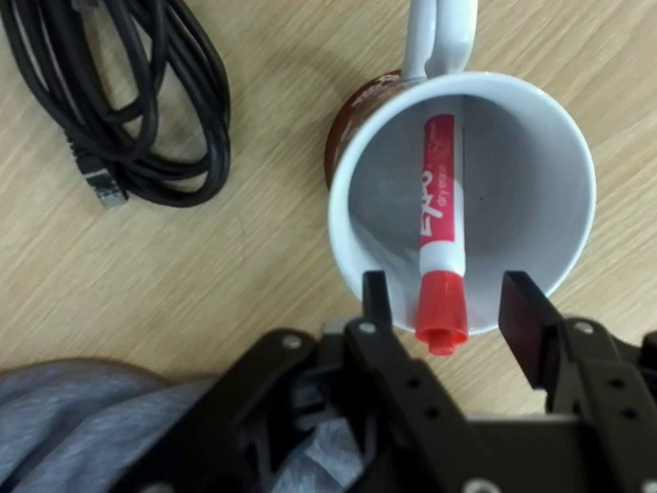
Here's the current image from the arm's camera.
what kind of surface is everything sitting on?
it's all on a light wood-grain tabletop.
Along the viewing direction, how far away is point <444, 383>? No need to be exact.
I'd estimate 301 mm.
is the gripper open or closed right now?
it's open
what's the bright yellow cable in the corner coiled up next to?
the coiled cable is actually black, not yellow, and it's next to a mug.
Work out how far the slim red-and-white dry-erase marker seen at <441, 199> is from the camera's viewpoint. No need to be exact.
I'd say 181 mm.
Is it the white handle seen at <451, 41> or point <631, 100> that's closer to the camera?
The closer one is the white handle seen at <451, 41>.
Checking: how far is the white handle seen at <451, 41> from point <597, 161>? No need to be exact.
The distance is about 143 mm.
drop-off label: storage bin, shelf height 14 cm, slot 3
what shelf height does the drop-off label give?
14 cm
